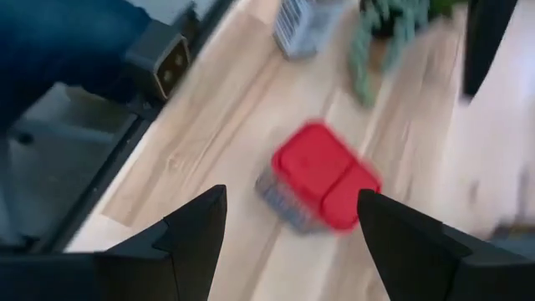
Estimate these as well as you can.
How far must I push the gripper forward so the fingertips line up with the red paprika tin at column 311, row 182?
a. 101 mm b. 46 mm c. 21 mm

b

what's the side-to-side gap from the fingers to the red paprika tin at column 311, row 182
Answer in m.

0.014 m to the right

